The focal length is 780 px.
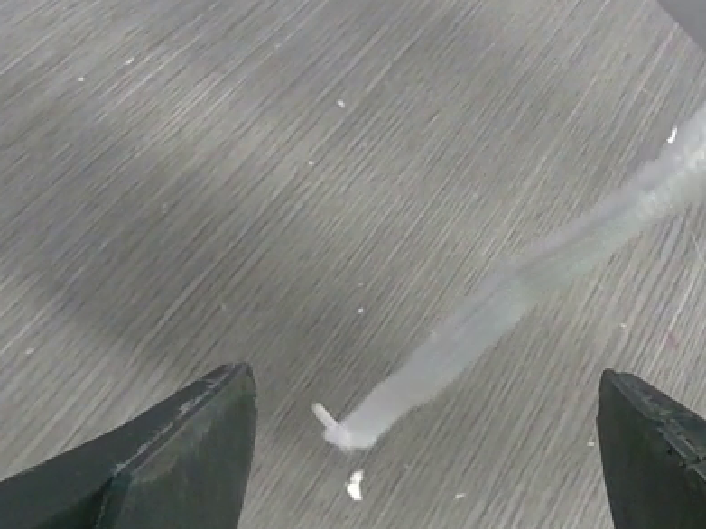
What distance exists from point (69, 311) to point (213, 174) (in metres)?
0.079

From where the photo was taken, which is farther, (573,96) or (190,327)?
(573,96)

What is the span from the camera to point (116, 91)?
0.339 meters

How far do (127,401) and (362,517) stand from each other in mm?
89

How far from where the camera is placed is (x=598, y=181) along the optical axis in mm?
357

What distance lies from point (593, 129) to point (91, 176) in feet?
0.747

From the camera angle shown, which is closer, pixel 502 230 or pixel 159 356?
pixel 159 356

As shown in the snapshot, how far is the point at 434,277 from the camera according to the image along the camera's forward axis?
317mm

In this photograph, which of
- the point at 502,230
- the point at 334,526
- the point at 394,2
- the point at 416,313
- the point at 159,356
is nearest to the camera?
the point at 334,526

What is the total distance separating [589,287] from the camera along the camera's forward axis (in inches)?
12.84

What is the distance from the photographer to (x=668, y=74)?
0.403 meters

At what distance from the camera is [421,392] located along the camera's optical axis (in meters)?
0.285

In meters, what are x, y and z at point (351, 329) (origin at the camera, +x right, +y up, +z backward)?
(0.000, -0.025, -0.300)

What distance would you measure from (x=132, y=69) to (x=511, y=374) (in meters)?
0.205

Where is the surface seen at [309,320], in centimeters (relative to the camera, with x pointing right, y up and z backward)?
(-1.5, -2.1, -29.9)

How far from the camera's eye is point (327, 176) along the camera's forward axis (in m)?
0.334

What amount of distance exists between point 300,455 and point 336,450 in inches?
0.50

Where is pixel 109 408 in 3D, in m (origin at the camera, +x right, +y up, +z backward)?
(-0.081, -0.049, -0.271)

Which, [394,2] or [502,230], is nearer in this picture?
[502,230]

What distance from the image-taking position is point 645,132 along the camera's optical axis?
1.241 feet

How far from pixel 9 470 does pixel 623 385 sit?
8.13 inches

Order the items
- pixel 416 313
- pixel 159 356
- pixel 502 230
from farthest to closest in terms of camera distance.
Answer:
1. pixel 502 230
2. pixel 416 313
3. pixel 159 356

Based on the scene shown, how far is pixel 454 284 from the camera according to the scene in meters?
0.317
